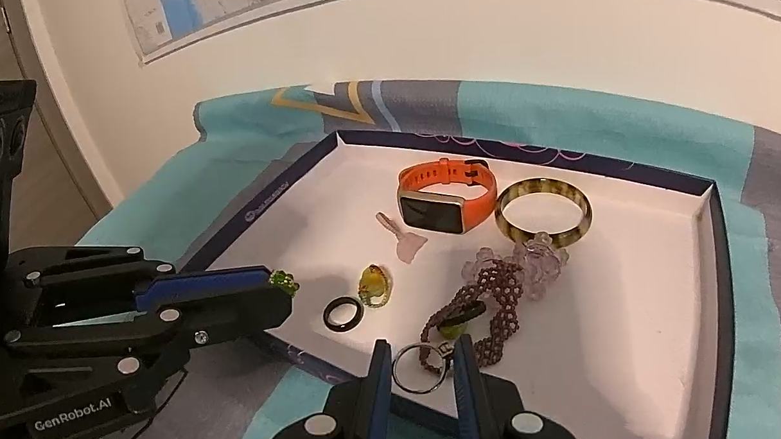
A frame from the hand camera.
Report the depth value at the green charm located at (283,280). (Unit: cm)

about 15.8 centimeters

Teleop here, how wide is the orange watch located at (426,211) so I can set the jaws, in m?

about 0.061 meters

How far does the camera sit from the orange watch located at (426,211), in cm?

about 24.2 centimeters

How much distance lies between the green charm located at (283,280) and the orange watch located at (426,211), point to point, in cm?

about 11.0 centimeters

